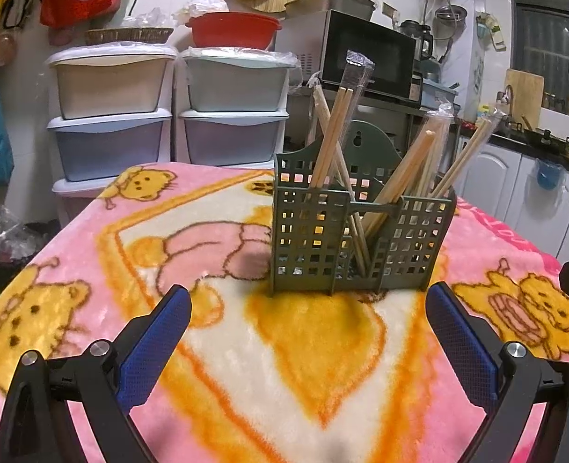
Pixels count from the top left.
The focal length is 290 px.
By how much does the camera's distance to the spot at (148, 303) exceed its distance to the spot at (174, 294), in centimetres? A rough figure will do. Looks like 14 centimetres.
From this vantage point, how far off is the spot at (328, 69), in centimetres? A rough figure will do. That's 81 centimetres.
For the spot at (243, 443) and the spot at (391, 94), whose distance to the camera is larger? The spot at (391, 94) is the more distant one.
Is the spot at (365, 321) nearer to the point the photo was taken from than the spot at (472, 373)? No.
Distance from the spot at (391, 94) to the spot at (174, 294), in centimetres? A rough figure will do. The distance is about 106 centimetres.
